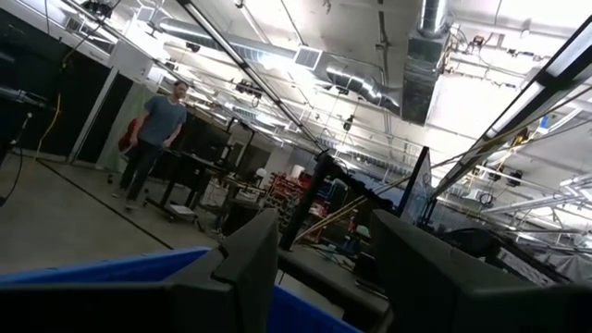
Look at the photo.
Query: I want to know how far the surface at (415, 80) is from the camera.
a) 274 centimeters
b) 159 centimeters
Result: a) 274 centimeters
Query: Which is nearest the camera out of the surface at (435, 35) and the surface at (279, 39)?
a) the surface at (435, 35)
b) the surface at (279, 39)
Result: a) the surface at (435, 35)
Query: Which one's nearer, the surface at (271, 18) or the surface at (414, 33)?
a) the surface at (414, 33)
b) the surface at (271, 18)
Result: a) the surface at (414, 33)
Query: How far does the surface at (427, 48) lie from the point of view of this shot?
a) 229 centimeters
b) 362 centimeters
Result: a) 229 centimeters
